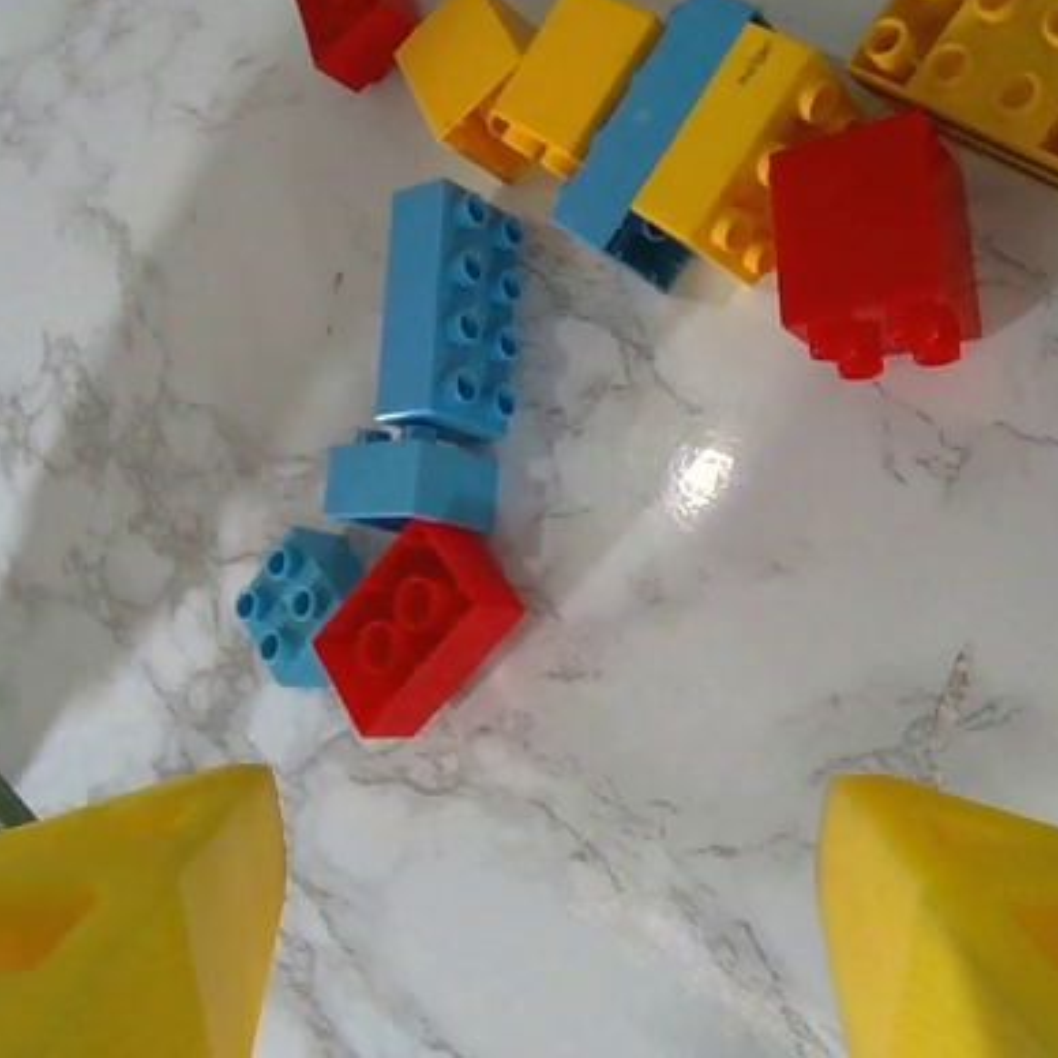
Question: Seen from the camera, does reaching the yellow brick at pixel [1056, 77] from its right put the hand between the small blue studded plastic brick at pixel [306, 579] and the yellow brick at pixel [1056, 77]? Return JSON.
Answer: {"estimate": "no"}

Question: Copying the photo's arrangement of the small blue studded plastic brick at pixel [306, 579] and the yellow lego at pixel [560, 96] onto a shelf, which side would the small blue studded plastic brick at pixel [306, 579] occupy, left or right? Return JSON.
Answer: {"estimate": "left"}

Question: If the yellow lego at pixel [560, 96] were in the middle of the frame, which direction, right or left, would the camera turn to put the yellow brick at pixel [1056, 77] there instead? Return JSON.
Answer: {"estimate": "right"}

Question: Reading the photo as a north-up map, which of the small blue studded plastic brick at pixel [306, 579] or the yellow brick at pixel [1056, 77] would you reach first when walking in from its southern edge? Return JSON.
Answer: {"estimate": "the small blue studded plastic brick"}

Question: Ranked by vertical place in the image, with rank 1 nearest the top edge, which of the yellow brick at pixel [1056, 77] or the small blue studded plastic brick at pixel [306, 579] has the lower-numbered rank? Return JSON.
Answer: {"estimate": "the yellow brick"}

